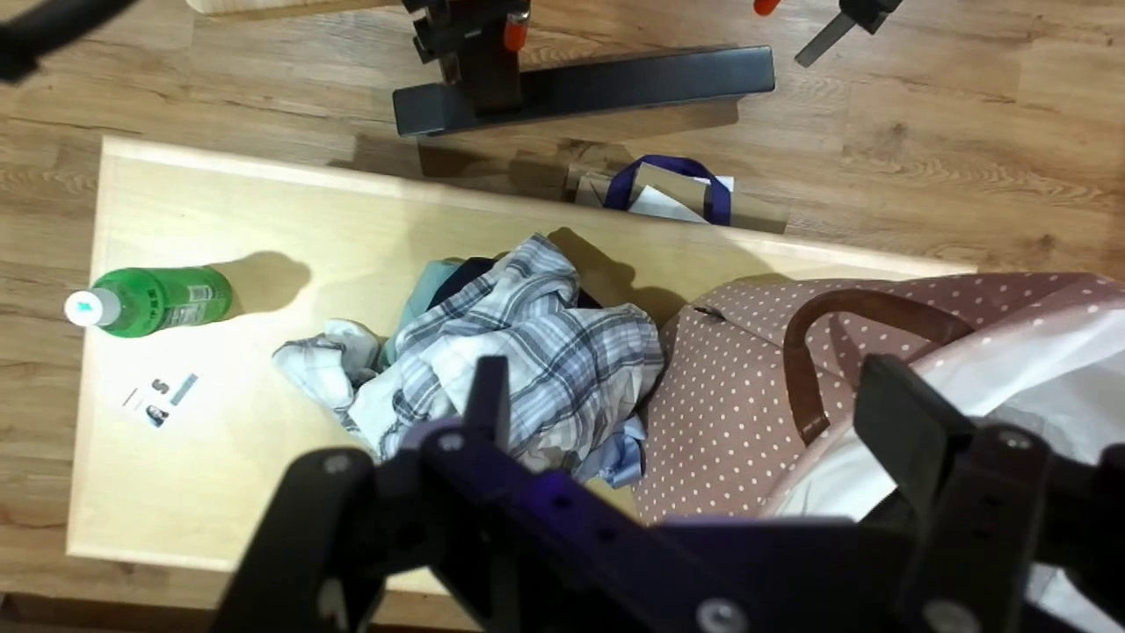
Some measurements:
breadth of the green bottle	2.6 in.
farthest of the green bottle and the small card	The small card.
